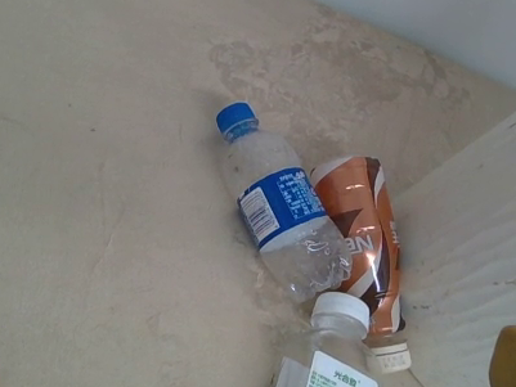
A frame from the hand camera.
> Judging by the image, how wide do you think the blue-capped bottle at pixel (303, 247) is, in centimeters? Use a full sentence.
For the blue-capped bottle at pixel (303, 247), the width is 5 centimeters.
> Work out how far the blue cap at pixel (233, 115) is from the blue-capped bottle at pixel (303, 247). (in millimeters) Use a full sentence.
The segment joining the blue cap at pixel (233, 115) and the blue-capped bottle at pixel (303, 247) has a length of 119 millimeters.
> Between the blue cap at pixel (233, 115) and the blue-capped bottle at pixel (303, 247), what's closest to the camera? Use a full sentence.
For the blue cap at pixel (233, 115) versus the blue-capped bottle at pixel (303, 247), closer to the camera is the blue-capped bottle.
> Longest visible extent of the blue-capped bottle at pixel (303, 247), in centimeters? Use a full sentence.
Along its longest axis, the blue-capped bottle at pixel (303, 247) measures 16 centimeters.
